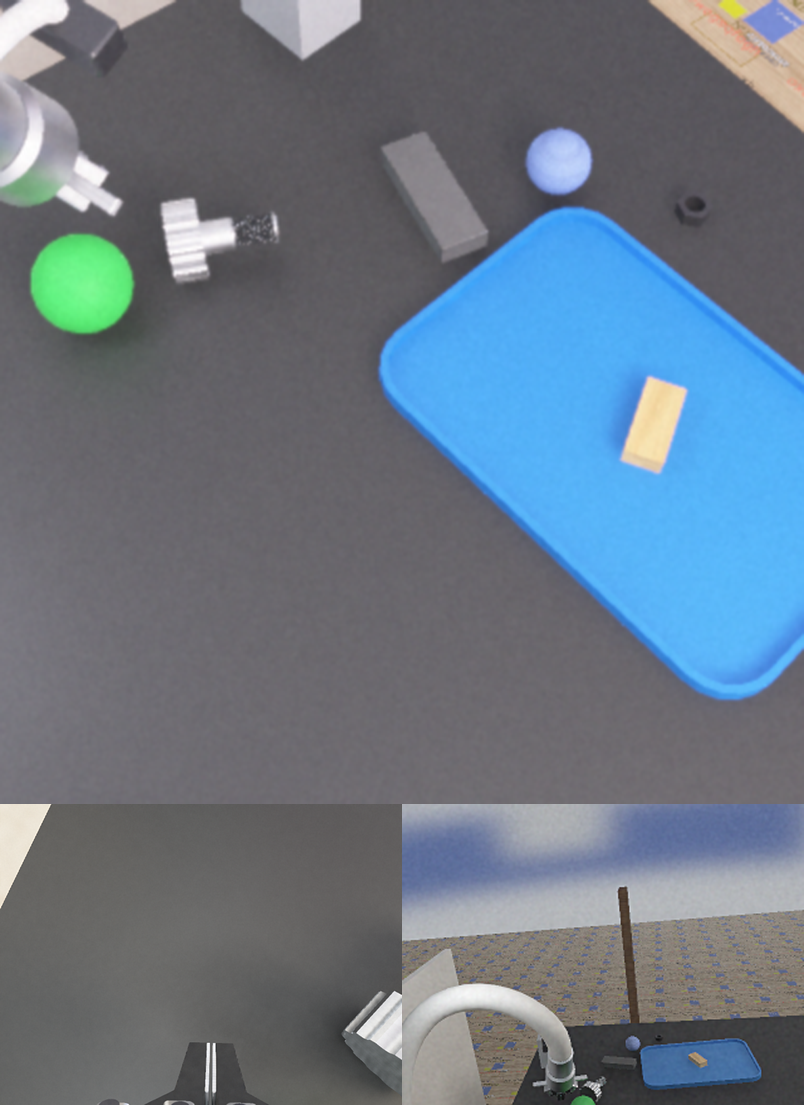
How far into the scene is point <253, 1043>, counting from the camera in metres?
around 0.143 m
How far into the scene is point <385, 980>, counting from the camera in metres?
around 0.143 m
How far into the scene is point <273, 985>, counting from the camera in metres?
around 0.147 m
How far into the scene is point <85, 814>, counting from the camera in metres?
around 0.178 m
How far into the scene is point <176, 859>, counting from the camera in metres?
around 0.167 m
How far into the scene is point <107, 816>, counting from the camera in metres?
around 0.177 m
